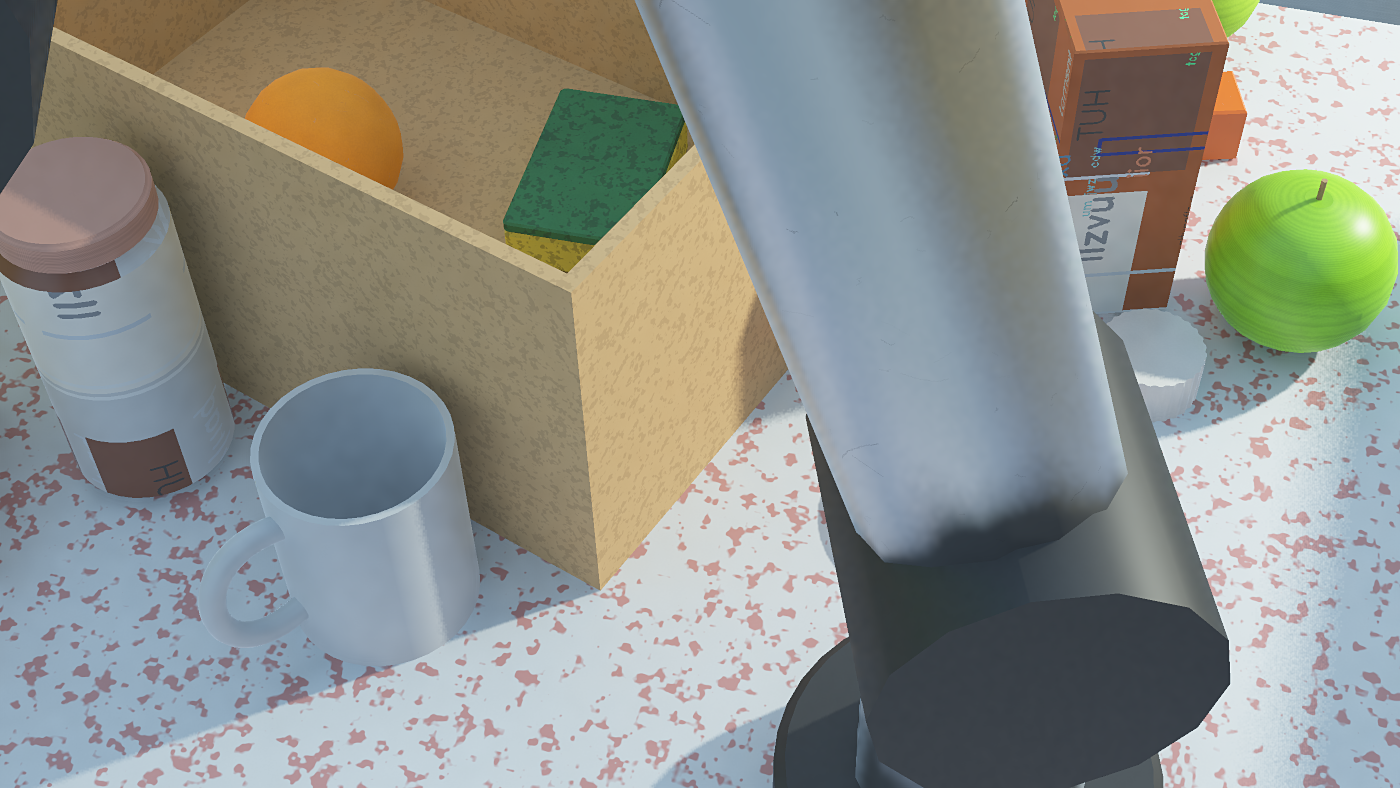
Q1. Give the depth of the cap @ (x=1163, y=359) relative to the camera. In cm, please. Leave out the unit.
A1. 81.0

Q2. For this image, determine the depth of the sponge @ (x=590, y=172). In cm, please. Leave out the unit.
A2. 88.2

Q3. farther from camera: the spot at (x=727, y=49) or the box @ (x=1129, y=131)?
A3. box @ (x=1129, y=131)

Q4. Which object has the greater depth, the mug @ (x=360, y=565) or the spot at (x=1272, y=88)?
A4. spot at (x=1272, y=88)

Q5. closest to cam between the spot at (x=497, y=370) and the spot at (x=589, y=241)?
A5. spot at (x=497, y=370)

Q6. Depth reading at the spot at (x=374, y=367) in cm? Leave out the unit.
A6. 75.2

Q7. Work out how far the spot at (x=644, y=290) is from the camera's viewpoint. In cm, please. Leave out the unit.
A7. 68.4

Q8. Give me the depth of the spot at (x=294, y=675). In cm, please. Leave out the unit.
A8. 74.2

